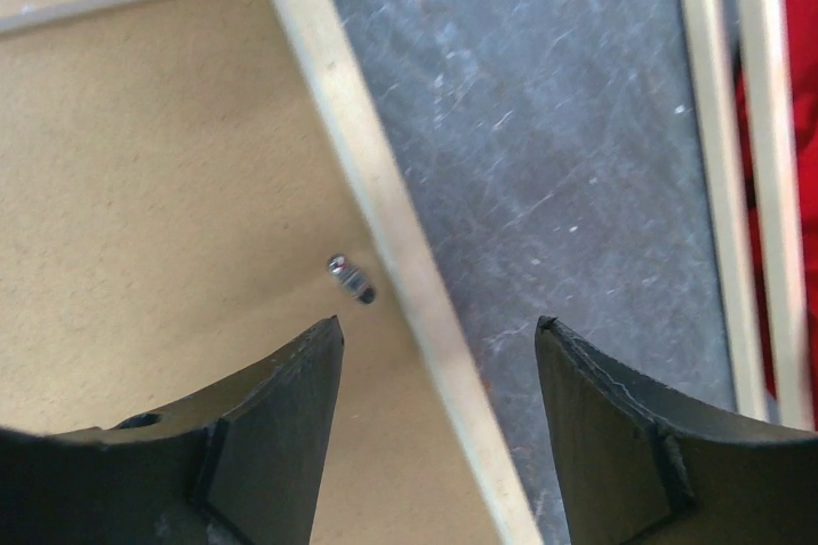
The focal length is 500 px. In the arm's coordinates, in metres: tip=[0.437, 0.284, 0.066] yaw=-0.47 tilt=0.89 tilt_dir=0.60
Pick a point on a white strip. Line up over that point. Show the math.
White strip: pixel (760, 47)
Spot straight below the gripper: (377, 302)
Error right in the picture ≈ 0.176 m
Error up in the picture ≈ 0.110 m
Picture right, in the arm's axes = (cos(yaw), sin(yaw)) = (cos(-0.47), sin(-0.47)) = (0.892, -0.453)
Picture up, in the arm's axes = (-sin(yaw), cos(yaw)) = (0.453, 0.892)
Move = error right * picture right + error up * picture up = 0.176 * (0.892, -0.453) + 0.110 * (0.453, 0.892) = (0.207, 0.018) m
Goal = tip + move = (0.437, 0.284) + (0.207, 0.018) = (0.644, 0.302) m
Length of the move = sqrt(0.207^2 + 0.018^2) = 0.208 m
Lined up already (within 0.02 m)? 0.208 >= 0.02, so no
